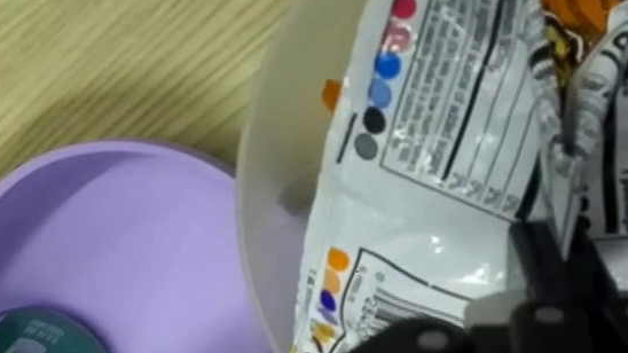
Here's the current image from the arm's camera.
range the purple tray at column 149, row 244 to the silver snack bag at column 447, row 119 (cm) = 17.6
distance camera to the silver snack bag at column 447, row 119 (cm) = 17.0
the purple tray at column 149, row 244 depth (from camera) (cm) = 31.8
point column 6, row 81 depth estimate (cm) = 30.5
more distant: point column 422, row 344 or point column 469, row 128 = point column 469, row 128
